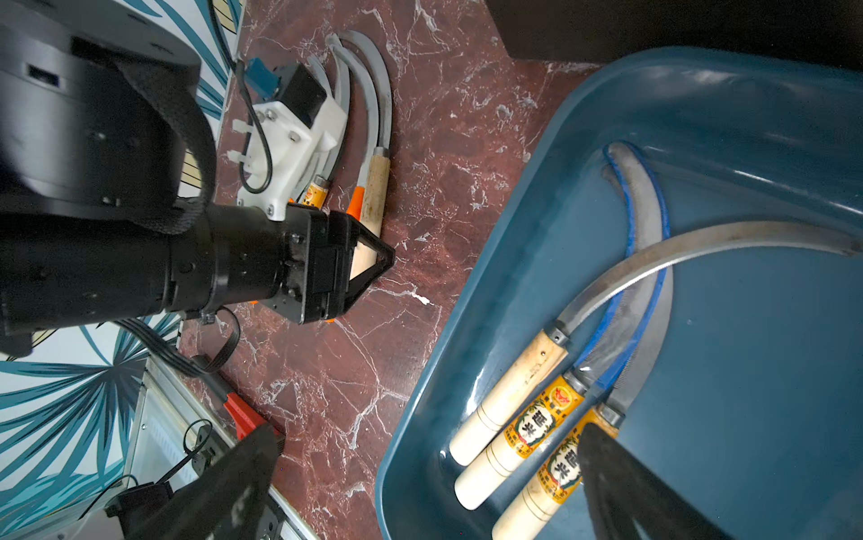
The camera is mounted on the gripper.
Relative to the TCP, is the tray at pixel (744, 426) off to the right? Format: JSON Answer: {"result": true}
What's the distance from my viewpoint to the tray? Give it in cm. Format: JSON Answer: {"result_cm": 18.8}
